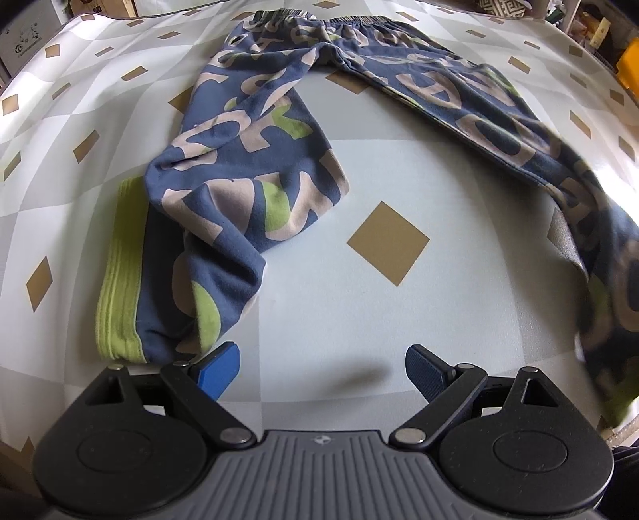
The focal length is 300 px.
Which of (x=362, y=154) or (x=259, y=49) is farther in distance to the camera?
(x=259, y=49)

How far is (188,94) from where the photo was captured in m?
0.253

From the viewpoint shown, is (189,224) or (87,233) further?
(87,233)

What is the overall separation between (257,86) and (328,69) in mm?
80

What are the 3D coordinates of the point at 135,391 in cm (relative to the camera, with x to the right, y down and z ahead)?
(-5.6, 3.4, 7.2)

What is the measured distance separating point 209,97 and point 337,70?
134mm

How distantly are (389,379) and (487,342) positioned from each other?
0.228 feet

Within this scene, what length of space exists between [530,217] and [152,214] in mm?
299

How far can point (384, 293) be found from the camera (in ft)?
0.585

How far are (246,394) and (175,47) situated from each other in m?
0.587

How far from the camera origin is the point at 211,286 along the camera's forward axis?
15.1 centimetres

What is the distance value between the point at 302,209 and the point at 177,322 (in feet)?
0.348

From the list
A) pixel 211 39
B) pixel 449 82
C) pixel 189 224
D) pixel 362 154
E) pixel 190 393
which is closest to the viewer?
pixel 190 393

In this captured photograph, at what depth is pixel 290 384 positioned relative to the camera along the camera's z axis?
0.159 meters

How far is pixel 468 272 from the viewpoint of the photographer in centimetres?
18.3

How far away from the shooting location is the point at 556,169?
0.638 feet

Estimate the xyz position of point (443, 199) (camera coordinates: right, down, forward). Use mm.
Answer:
(91, -58, 203)

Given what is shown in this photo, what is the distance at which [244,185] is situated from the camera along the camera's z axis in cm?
16.5

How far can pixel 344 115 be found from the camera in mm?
232

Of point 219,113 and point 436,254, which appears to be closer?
point 436,254

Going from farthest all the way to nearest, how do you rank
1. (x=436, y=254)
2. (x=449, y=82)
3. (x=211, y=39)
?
1. (x=211, y=39)
2. (x=449, y=82)
3. (x=436, y=254)

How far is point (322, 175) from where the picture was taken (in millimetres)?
203

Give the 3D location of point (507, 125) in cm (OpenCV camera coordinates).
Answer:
(18.7, -15.3, 22.8)
